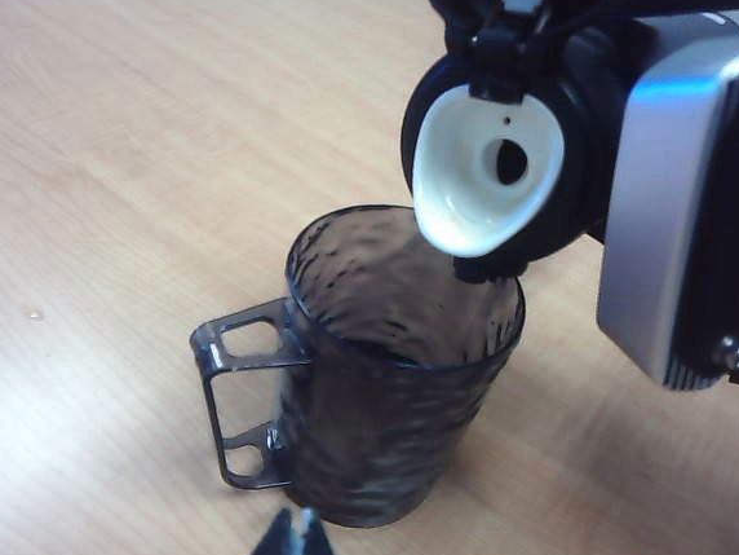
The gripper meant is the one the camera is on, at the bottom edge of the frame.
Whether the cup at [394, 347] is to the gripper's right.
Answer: yes
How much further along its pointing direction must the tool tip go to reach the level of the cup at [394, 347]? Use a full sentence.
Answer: The fingertips would come level with the cup at [394, 347] after a forward move of 0.144 meters.
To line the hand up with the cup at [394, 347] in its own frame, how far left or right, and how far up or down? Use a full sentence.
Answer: The in-plane displacement from the gripper axis to the cup at [394, 347] amounts to 0.026 meters to the right and 0.061 meters down.
